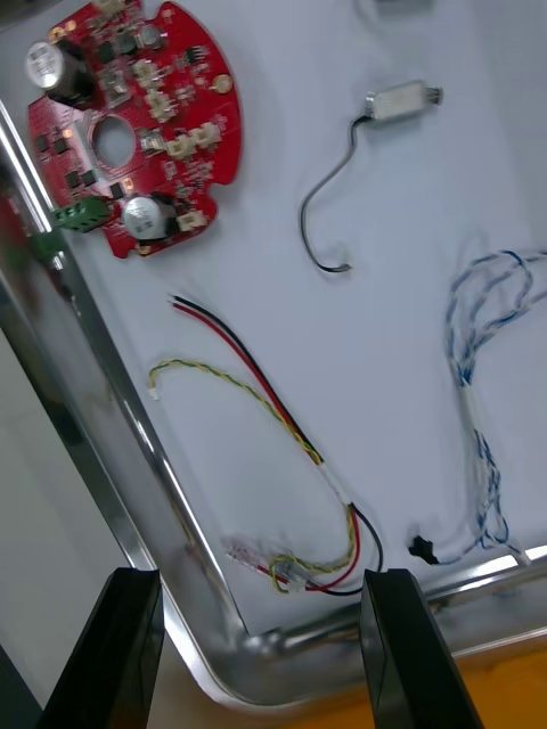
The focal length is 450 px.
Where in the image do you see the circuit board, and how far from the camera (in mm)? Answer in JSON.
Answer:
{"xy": [125, 125], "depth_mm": 180}

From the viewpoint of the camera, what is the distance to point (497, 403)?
0.201m

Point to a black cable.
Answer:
[303, 214]

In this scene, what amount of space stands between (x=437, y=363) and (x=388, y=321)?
0.096 ft

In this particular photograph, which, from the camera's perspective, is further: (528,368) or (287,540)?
(287,540)

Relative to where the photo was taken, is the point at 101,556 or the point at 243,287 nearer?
the point at 243,287

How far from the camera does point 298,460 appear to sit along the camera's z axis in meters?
0.213

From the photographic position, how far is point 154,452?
21.4cm

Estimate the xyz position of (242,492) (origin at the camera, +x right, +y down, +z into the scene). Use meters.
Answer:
(-0.011, 0.062, 0.218)

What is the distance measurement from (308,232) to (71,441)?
0.131 meters

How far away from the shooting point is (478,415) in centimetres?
20.2

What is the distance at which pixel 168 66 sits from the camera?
0.165 meters

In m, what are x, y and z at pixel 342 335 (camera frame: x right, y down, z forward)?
(0.034, -0.013, 0.198)

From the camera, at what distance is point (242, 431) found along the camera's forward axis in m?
0.211

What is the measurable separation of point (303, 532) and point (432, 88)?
0.202 meters

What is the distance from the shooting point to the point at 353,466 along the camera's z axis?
0.212m

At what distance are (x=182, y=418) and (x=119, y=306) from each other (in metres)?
0.059

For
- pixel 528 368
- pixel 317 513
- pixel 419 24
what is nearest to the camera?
pixel 419 24

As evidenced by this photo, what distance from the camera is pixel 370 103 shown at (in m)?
0.176
